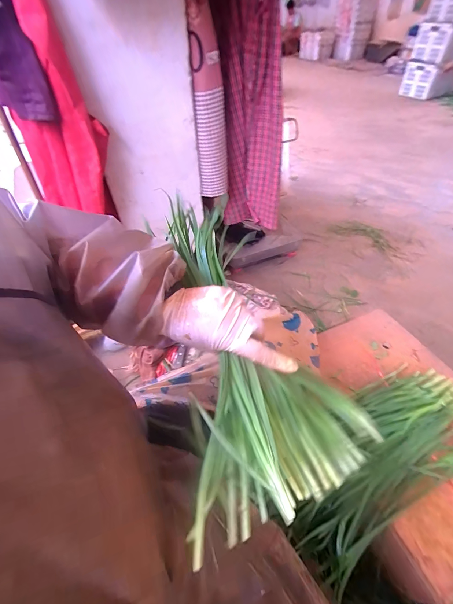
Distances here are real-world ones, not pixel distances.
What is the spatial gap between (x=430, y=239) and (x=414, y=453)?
1.64m

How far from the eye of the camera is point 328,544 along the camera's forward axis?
46.8 centimetres

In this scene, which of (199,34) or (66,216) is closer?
(66,216)

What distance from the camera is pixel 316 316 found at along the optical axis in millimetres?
1257

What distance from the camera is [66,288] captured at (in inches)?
12.11

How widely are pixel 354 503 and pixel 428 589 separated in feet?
0.50

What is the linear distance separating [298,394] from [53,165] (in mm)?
724

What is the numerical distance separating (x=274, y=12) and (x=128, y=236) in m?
0.70

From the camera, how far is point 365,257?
1.56 meters

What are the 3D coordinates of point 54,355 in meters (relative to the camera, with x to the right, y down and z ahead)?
(-0.150, 0.047, 0.241)

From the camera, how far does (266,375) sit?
306 mm

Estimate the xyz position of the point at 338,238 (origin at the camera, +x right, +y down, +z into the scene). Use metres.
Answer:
(0.691, -0.394, 1.702)

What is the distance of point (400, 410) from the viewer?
575 millimetres

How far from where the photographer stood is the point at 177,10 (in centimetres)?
59.6

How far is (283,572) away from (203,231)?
1.602ft

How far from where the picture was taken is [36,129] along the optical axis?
1.919ft

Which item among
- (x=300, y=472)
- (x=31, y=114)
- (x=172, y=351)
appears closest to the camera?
(x=300, y=472)

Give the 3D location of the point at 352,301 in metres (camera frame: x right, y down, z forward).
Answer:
(0.599, -0.003, 1.317)

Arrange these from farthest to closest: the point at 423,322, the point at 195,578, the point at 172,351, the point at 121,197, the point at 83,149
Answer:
the point at 423,322
the point at 172,351
the point at 121,197
the point at 83,149
the point at 195,578

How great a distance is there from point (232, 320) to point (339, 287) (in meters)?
1.21

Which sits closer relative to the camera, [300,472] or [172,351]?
[300,472]

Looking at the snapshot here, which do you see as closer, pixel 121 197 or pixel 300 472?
pixel 300 472

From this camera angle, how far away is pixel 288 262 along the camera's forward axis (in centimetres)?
153.5
